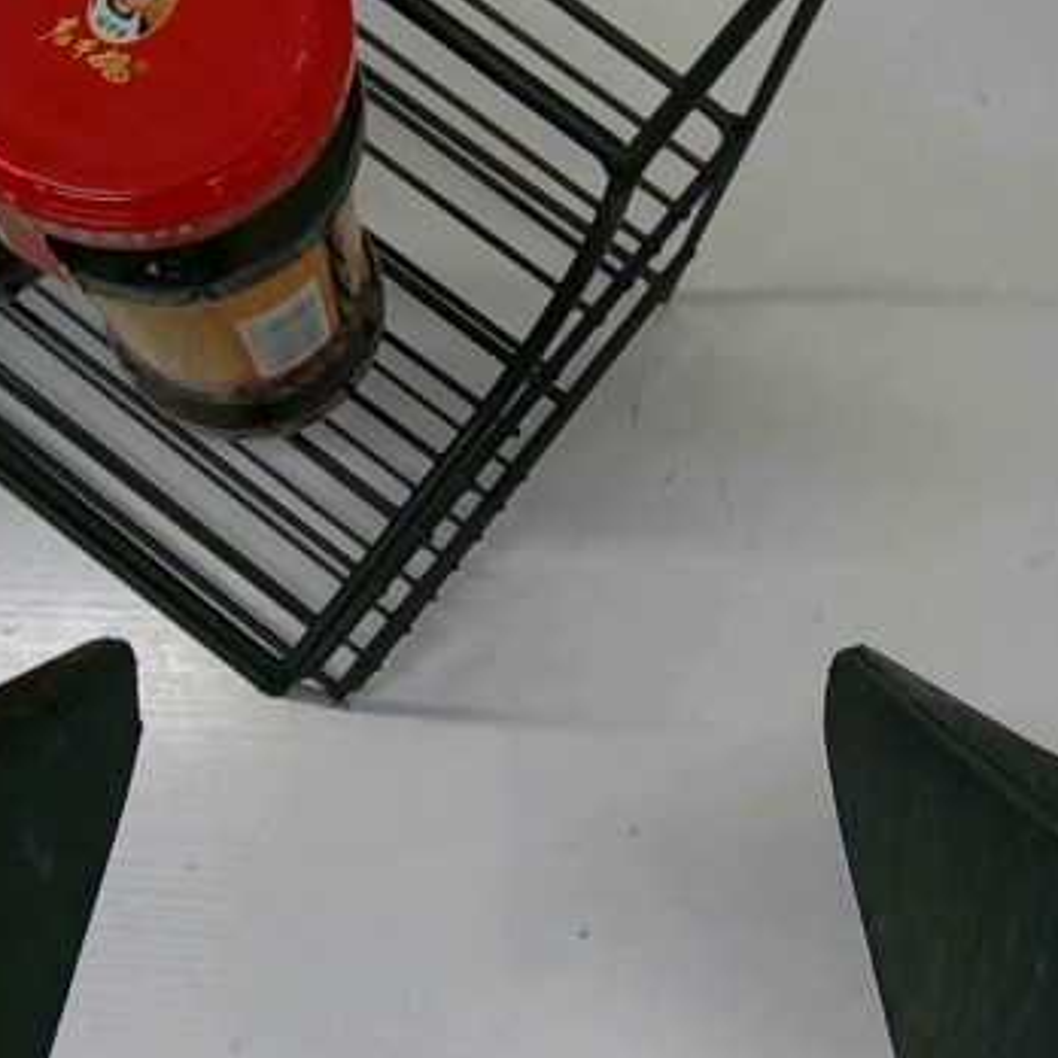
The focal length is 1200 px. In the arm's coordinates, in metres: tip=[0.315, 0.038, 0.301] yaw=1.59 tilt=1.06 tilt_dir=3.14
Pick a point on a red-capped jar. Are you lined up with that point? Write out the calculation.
Red-capped jar: at (126, 31)
Spot straight below the gripper: (481, 720)
Gap right in the picture ≈ -0.052 m
Gap up in the picture ≈ 0.093 m
Picture right, in the arm's axes = (cos(yaw), sin(yaw)) = (cos(1.59), sin(1.59)) = (-0.019, 1.000)
Picture up, in the arm's axes = (-sin(yaw), cos(yaw)) = (-1.000, -0.019)
Move = gap right · picture right + gap up · picture up = -0.052 · (-0.019, 1.000) + 0.093 · (-1.000, -0.019) = (-0.092, -0.054) m
Goal = tip + move = (0.315, 0.038) + (-0.092, -0.054) = (0.223, -0.016) m
Length of the move = √((-0.092)² + (-0.054)²) = 0.107 m
Lined up (within 0.02 m)? 0.107 ≥ 0.02, so no
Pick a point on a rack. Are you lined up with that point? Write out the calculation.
Rack: at (545, 174)
Spot straight below the gripper: (481, 720)
Gap right in the picture ≈ 0.022 m
Gap up in the picture ≈ 0.211 m
Picture right, in the arm's axes = (cos(yaw), sin(yaw)) = (cos(1.59), sin(1.59)) = (-0.019, 1.000)
Picture up, in the arm's axes = (-sin(yaw), cos(yaw)) = (-1.000, -0.019)
Move = gap right · picture right + gap up · picture up = 0.022 · (-0.019, 1.000) + 0.211 · (-1.000, -0.019) = (-0.211, 0.018) m
Goal = tip + move = (0.315, 0.038) + (-0.211, 0.018) = (0.104, 0.056) m
Length of the move = √((-0.211)² + 0.018²) = 0.212 m
Lined up (within 0.02 m)? 0.212 ≥ 0.02, so no
